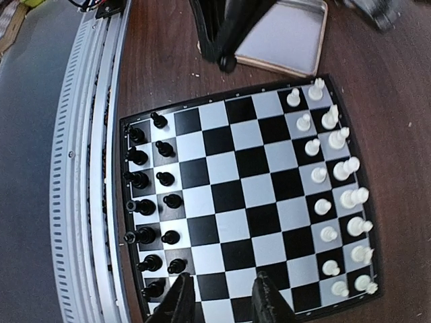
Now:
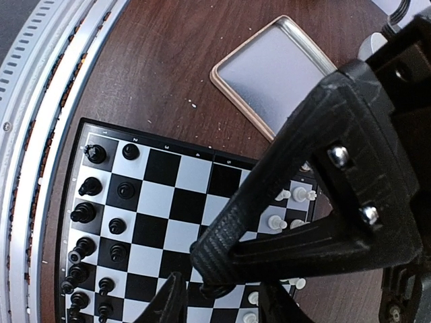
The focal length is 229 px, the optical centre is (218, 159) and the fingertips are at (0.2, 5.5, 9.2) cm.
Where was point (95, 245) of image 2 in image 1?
[154, 204]
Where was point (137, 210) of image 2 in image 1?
[179, 161]
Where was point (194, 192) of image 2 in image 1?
[219, 127]
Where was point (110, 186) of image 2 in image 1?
[153, 152]
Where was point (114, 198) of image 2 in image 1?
[158, 159]
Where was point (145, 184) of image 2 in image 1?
[179, 138]
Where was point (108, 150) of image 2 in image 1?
[144, 128]
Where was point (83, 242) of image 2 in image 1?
[143, 204]
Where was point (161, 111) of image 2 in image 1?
[176, 90]
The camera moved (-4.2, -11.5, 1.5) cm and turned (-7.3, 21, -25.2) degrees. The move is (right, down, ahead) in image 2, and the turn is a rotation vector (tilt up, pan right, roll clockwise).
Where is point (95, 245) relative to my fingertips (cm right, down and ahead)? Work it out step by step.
In image 1: (154, 204)
Lens distortion: too large to triangulate
Depth by eye ≈ 18.8 cm
Right of the camera ≈ -11.8 cm
Down from the camera ≈ 8.3 cm
Offset = (right, down, depth) − fingertips = (-11.8, 8.3, 18.8) − (0.2, 5.5, 9.2) = (-12.0, 2.8, 9.6) cm
Between the fingers? no
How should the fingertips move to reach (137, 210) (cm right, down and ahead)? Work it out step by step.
In image 1: (179, 161)
Lens distortion: small
Corrected for the turn = (179, 161) rotated by (7.3, -21, 25.2) degrees = (95, 91)
Disparity in y = 91 − 210 = -119 px
Pixels from centre = 91 − 159 = -68 px
Depth = (focal length × move down − pixels from centre × move ahead) / disparity = (229 × (-11.5) − (-68) × 1.5) / (-119) = (-2633.5 − (-102)) / (-119) = -2531.5 / (-119) = 21.3 cm
Right of the camera ≈ -8.0 cm
Down from the camera ≈ 5.0 cm
Offset = (right, down, depth) − fingertips = (-8.0, 5.0, 21.3) − (0.2, 5.5, 9.2) = (-8.2, -0.5, 12.1) cm
Between the fingers? no
